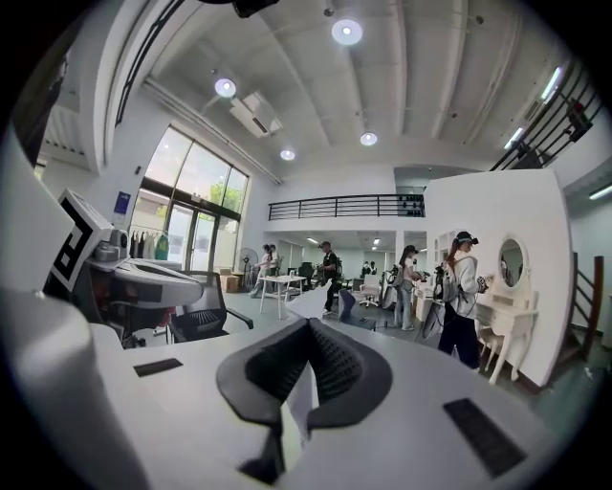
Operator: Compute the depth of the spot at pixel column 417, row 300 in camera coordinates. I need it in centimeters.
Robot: About 306.2 cm from the camera.
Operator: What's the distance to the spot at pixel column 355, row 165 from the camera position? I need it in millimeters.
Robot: Somewhere near 5434 mm.
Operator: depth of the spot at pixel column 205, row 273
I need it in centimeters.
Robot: Close to 114.1 cm.
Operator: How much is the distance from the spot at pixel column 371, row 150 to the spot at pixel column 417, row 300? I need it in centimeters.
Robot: Looks like 579.5 cm.
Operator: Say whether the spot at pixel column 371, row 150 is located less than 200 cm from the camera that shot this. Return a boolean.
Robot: false
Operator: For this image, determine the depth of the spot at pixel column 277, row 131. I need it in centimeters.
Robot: Roughly 491.4 cm.
